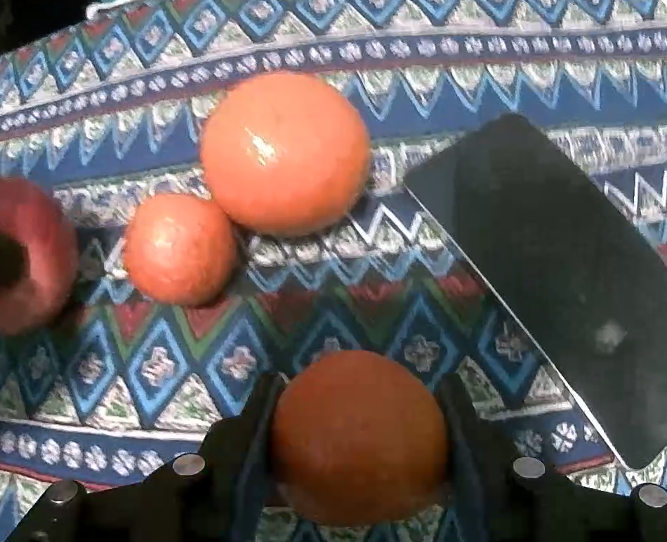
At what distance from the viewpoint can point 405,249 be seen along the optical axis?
178 millimetres

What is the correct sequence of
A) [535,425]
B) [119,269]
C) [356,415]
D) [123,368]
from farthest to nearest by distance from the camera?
[119,269]
[123,368]
[535,425]
[356,415]

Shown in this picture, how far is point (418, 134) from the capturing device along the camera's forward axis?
200 millimetres

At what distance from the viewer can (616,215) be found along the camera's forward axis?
6.25 inches

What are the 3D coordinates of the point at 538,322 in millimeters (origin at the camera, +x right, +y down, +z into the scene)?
(76, 19, 148)

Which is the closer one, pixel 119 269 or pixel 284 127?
pixel 284 127

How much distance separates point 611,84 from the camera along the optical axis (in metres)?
0.191

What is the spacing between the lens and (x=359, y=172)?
0.520 ft

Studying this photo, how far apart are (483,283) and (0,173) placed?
29.6 cm

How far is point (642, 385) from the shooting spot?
13.0 centimetres

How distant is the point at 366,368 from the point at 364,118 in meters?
0.147

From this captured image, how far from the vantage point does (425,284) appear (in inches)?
6.72

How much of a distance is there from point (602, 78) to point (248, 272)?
0.715 feet

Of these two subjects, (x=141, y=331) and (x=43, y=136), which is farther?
(x=43, y=136)

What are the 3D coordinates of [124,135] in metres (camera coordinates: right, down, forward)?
(-0.121, -0.078, 0.220)

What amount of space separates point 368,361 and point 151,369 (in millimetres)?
110

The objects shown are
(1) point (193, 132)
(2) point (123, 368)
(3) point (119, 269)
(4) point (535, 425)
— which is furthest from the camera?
(1) point (193, 132)

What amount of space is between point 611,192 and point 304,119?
0.143 m

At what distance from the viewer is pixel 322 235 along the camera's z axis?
0.186 m

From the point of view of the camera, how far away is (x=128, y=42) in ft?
0.780

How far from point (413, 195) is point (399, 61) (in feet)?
0.298

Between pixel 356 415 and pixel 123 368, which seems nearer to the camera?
pixel 356 415

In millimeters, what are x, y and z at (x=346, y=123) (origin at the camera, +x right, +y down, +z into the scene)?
(4, -54, 151)
